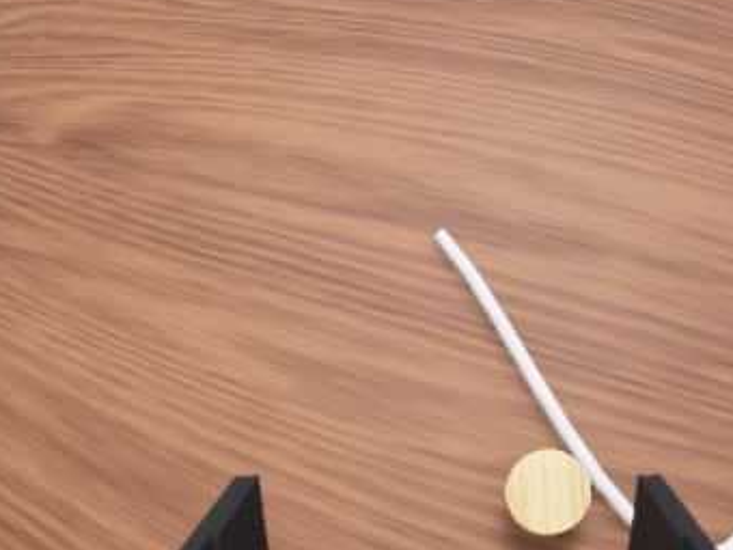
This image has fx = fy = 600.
* **the cylinder seen at column 548, row 492 camera depth:** 188 mm
* **proximity winner point column 93, row 542 vs point column 117, row 11:** point column 93, row 542
* **range to point column 615, row 296:** 237 mm
* **point column 568, row 482 vs point column 662, row 104 farther:** point column 662, row 104
* **distance camera to point column 609, row 190:** 261 mm
* **point column 93, row 542 to the cylinder seen at column 548, row 492 dist:** 200 mm
* **point column 363, row 413 distance from lens:** 238 mm
* **true distance point column 568, row 482 to point column 363, row 413:** 87 mm
